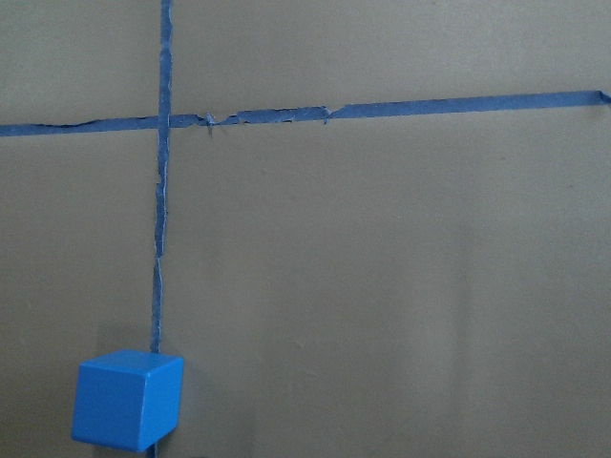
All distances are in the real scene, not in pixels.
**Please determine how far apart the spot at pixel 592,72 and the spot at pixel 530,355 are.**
19.0 cm

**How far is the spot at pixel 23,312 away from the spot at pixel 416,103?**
34.1 cm

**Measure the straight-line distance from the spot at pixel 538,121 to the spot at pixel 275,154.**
18.1 cm

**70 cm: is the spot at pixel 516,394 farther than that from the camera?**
no

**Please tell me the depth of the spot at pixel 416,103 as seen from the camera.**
30.9 cm

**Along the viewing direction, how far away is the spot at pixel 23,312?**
34.9 cm

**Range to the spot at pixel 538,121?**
29.4 cm

